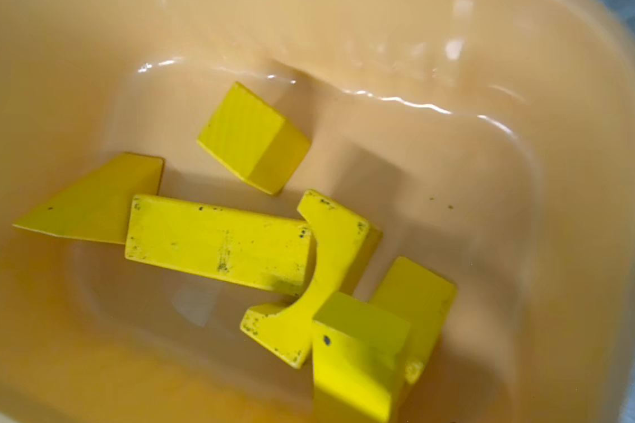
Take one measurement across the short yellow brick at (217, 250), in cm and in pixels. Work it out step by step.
Physical span ≈ 2.7 cm
Endpoints: (213, 277), (224, 208)
Apparent span = √((224 - 213)² + (277 - 208)²) = 70 px
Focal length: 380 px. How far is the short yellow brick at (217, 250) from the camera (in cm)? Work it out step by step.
Depth = focal length · physical span / apparent span = 380 · 2.7 / 70 = 14.7 cm
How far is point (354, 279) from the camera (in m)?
0.152
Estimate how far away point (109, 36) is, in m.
0.187
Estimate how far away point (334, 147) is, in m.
0.171
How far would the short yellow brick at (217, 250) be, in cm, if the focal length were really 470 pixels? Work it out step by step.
Depth = focal length · physical span / apparent span = 470 · 2.7 / 70 = 18.1 cm
